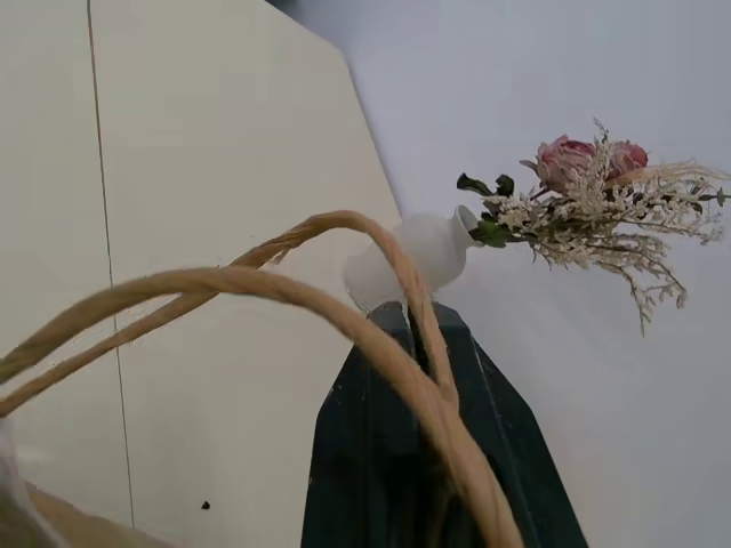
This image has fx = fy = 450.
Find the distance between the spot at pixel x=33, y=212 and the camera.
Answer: 10.6 inches
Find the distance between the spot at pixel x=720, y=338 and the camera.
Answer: 15.9 inches
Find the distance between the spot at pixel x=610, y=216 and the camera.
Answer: 12.1 inches
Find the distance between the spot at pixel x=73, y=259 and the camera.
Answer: 10.8 inches
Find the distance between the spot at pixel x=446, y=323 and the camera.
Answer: 3.0 inches
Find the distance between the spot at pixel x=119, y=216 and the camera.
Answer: 12.3 inches
